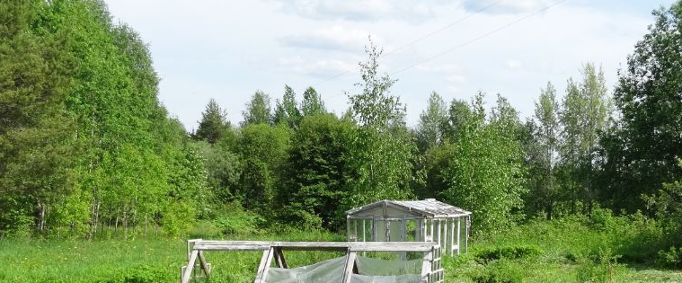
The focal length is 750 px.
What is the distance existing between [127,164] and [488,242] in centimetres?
1488

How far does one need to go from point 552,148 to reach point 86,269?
123 feet

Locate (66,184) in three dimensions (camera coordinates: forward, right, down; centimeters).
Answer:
(2728, -973, 155)

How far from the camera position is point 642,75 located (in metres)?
38.1

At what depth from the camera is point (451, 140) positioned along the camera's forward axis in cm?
4878

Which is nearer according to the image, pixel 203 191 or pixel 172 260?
pixel 172 260

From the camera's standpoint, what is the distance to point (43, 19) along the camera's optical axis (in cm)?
3299

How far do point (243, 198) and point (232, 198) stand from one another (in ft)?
5.00

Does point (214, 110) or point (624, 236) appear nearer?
point (624, 236)

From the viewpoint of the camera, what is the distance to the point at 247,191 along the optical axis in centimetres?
4925

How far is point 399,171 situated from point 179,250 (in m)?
8.31

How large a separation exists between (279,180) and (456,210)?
15.7m

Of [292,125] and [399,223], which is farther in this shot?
[292,125]

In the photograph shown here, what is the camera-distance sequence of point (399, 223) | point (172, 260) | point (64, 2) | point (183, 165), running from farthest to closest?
1. point (183, 165)
2. point (64, 2)
3. point (399, 223)
4. point (172, 260)

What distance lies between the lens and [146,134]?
37288 mm

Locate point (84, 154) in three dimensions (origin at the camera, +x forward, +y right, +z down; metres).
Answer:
(29.05, -9.64, 0.53)

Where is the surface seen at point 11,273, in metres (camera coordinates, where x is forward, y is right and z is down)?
(15.53, -6.65, 2.69)

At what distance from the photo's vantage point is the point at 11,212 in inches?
1209

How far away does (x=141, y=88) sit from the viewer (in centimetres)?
4372

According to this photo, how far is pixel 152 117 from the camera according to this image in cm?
4631

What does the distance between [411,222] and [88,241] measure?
12.0 metres

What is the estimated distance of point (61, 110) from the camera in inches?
1226

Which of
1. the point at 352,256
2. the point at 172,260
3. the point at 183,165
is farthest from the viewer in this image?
the point at 183,165
